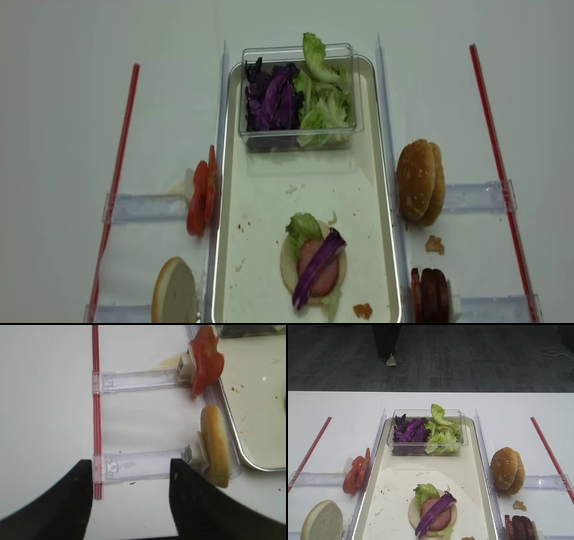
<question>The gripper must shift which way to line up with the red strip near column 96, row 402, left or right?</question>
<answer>left</answer>
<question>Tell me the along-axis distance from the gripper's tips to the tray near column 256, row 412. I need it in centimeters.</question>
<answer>22.8 cm</answer>
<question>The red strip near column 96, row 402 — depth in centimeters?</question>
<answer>36.8 cm</answer>
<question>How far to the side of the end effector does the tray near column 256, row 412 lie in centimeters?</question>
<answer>right: 18.6 cm</answer>
